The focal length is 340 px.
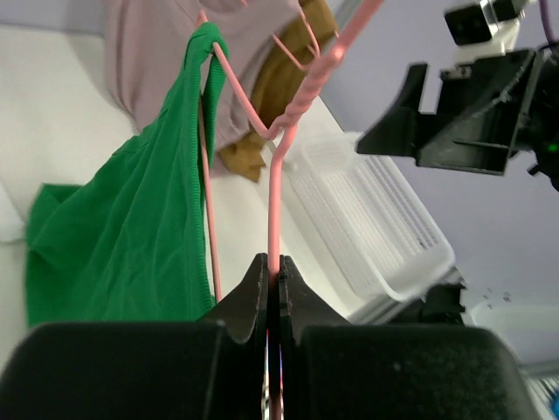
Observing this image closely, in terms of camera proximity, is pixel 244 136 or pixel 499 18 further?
pixel 244 136

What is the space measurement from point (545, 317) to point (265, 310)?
0.583 meters

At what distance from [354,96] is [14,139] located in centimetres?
82.7

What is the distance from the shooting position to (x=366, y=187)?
829 millimetres

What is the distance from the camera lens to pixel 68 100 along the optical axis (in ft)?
1.847

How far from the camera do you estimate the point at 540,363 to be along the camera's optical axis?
0.788 meters

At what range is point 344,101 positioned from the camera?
102.9 cm

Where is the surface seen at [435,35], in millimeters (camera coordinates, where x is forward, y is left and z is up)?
(802, -368, 423)

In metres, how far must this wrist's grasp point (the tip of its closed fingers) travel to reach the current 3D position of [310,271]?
0.505

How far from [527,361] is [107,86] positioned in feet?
3.580

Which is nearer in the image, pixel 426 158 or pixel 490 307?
pixel 426 158

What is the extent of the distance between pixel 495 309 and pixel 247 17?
557 mm

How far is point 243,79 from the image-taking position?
1.507 ft

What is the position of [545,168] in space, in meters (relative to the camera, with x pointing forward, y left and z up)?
(0.343, -0.269, 0.045)

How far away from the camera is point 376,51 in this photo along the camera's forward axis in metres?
0.918

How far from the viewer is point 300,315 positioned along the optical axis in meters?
0.078

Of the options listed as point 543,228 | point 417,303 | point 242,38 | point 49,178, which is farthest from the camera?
point 543,228

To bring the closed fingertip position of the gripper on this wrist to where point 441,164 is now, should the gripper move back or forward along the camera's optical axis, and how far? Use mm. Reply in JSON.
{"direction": "forward", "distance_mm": 125}

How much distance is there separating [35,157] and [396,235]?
2.335ft

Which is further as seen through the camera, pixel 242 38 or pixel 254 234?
pixel 254 234

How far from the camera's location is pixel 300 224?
2.257 feet

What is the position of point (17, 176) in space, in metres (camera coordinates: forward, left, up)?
(0.463, 0.363, 0.051)

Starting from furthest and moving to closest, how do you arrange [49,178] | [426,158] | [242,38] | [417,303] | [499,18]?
[417,303] > [49,178] > [242,38] > [499,18] > [426,158]

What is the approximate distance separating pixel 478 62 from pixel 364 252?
34.8cm

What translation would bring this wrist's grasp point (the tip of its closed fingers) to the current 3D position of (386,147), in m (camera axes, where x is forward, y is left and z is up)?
(0.212, -0.114, 0.089)

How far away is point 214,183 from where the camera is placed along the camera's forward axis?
631mm

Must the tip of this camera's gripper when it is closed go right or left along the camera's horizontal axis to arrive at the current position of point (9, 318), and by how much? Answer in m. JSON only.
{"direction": "left", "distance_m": 0.308}
